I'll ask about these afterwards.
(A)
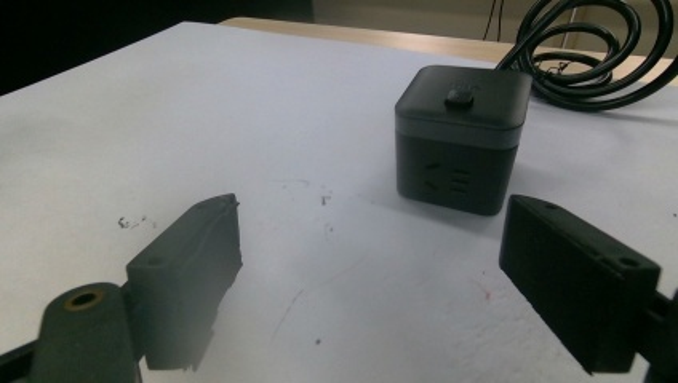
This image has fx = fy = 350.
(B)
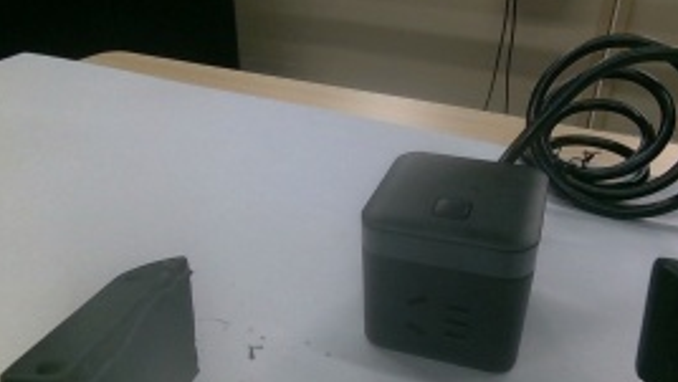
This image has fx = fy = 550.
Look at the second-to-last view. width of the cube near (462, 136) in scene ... 5.7 cm
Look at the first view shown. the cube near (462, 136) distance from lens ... 16.0 cm
